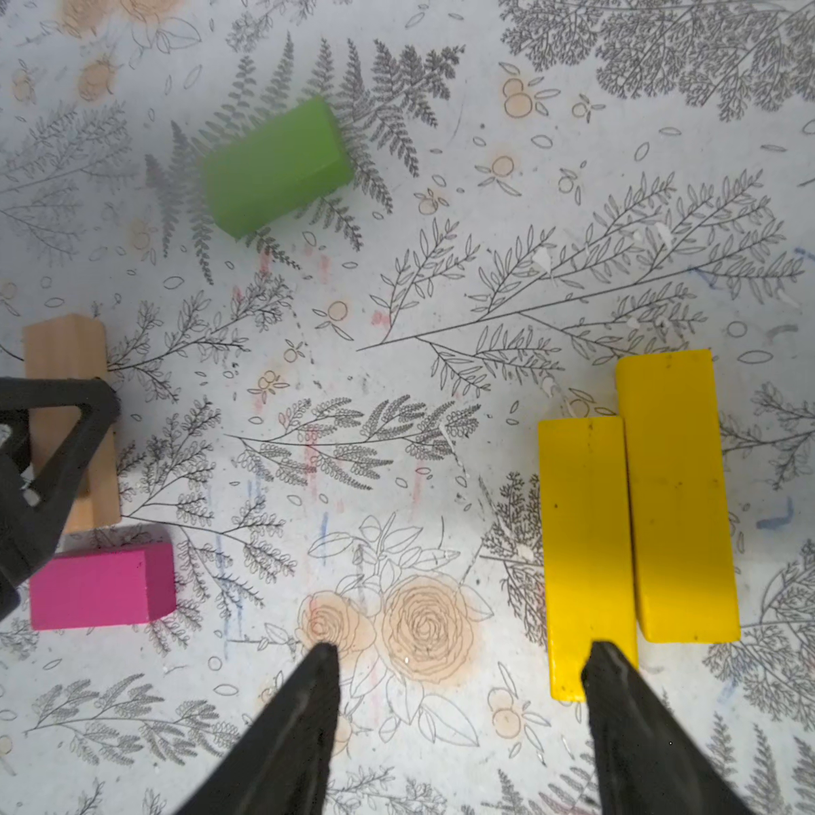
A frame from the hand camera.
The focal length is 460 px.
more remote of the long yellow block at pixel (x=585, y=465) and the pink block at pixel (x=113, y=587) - the pink block
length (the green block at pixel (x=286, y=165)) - 6.3 cm
